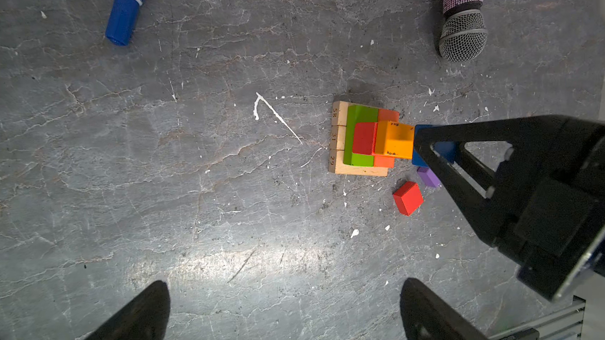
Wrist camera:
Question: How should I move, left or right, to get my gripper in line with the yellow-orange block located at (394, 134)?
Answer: right

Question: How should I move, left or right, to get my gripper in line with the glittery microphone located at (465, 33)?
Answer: right

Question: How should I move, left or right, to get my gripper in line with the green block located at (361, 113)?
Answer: right

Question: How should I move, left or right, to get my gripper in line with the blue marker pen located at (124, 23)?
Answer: left

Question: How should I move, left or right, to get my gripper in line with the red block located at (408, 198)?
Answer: right

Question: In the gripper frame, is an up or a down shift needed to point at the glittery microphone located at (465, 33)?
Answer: up

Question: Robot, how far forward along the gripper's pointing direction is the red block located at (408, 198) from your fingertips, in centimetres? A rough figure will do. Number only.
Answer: 19

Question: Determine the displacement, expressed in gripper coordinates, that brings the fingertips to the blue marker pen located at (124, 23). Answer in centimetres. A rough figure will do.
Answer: 12 to the left, 9 up, 15 forward

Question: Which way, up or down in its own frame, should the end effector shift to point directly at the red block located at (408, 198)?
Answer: down

